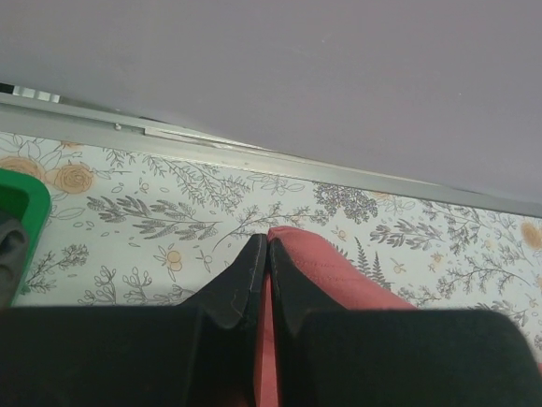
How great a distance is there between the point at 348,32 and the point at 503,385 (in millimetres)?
275

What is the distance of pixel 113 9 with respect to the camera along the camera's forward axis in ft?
0.79

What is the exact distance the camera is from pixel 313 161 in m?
0.42

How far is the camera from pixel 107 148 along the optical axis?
32.1cm

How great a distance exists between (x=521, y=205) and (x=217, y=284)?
1.917ft

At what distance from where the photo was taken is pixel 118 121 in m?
0.35

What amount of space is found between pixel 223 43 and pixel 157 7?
5.2 cm

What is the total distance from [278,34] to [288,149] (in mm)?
161

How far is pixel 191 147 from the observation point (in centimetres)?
36.4

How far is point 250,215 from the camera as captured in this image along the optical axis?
350 millimetres

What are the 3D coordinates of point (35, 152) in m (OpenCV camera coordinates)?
(-0.193, -0.042, 0.295)

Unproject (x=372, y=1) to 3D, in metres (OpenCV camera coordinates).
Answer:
(0.067, -0.134, 0.240)

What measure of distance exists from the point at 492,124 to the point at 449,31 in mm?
155

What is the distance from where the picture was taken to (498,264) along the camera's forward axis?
0.46m

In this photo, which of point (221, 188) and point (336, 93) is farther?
point (221, 188)

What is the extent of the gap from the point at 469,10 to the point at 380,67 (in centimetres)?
7.1

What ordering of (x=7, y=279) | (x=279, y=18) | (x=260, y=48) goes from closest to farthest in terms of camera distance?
(x=7, y=279) < (x=279, y=18) < (x=260, y=48)

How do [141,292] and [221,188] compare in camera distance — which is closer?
[141,292]

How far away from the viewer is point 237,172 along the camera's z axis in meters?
0.36

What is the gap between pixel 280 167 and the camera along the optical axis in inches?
15.47

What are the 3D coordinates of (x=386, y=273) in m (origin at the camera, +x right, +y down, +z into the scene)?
(0.121, 0.074, 0.386)

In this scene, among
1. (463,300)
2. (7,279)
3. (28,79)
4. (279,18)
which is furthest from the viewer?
(463,300)

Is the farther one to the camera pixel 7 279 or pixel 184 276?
pixel 184 276
